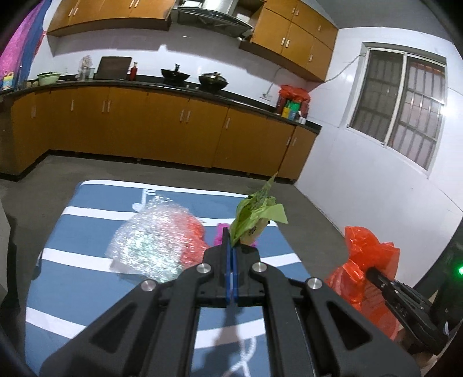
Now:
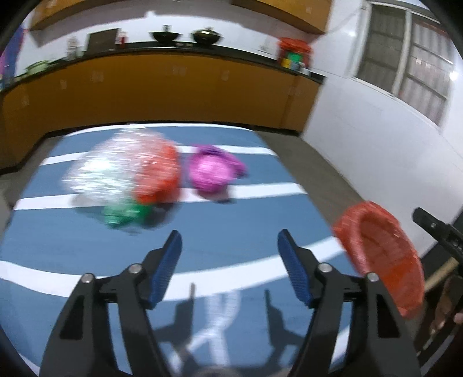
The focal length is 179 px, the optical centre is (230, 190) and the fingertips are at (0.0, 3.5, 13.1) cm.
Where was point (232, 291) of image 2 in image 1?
[251, 337]
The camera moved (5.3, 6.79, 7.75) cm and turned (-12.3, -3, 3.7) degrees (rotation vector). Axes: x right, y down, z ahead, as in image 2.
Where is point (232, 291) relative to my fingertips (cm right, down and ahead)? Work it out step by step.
Same point in image 1: (251, 337)
Lens distortion: too large to triangulate
Estimated depth ≈ 15.1 cm
Right of the camera ≈ 0.2 cm
Down from the camera ≈ 9.6 cm
From the fingertips = (right, down, depth) - fingertips = (0.2, 9.6, 15.1) - (0.0, 3.5, 13.1) = (0.2, 6.1, 2.0) cm
Between the fingers? no
